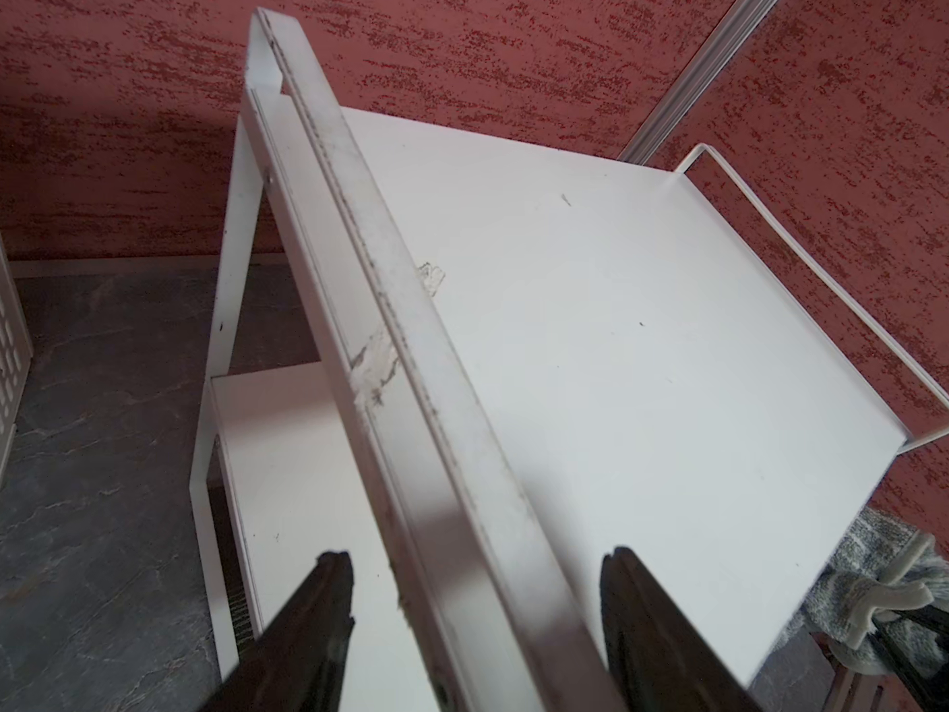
is the cloth @ (x=871, y=584) sitting to the right of the fingers?
=> yes
hey, in this photo is the bookshelf @ (x=641, y=332) on the left or right side of the cloth @ (x=871, y=584)?
=> left
quick depth q: does the bookshelf @ (x=641, y=332) need to go farther from the cam or closer to the cam to get to the cloth @ (x=871, y=584)?
=> farther
As seen in this image, should the gripper go up or down to move toward the cloth @ (x=871, y=584)?
=> down
Image-space vertical direction needed to move the bookshelf @ (x=641, y=332) onto the cloth @ (x=871, y=584): up or down?
=> down
